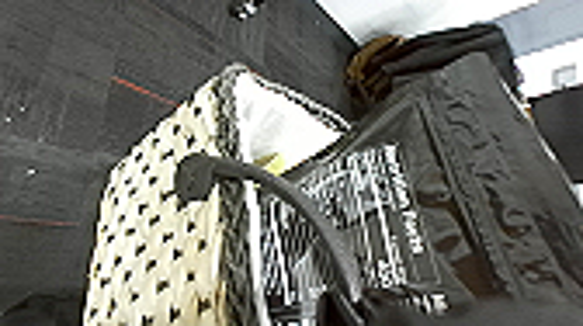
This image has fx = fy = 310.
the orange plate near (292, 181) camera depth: no orange plate in this image
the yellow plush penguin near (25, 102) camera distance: no yellow plush penguin in view
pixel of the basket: (164, 251)
